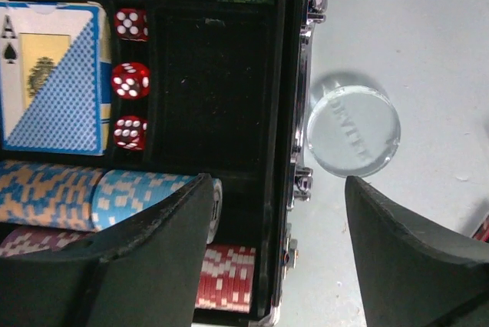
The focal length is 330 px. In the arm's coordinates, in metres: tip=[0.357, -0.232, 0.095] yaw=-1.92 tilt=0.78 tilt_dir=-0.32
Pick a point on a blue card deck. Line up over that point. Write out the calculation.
Blue card deck: pixel (49, 76)
Where the gripper would land: (279, 166)
Error right in the picture ≈ -0.139 m
Error up in the picture ≈ 0.052 m
Picture right, in the arm's axes = (cos(yaw), sin(yaw)) = (cos(-1.92), sin(-1.92)) = (-0.342, -0.940)
Picture up, in the arm's axes = (-sin(yaw), cos(yaw)) = (0.940, -0.342)
Move = error right × picture right + error up × picture up = -0.139 × (-0.342, -0.940) + 0.052 × (0.940, -0.342) = (0.096, 0.113) m
Target = tip + move = (0.357, -0.232) + (0.096, 0.113) = (0.453, -0.119) m
Length of the move = √(0.096² + 0.113²) = 0.148 m
Lined up to begin with (within 0.02 m)? 0.148 ≥ 0.02, so no
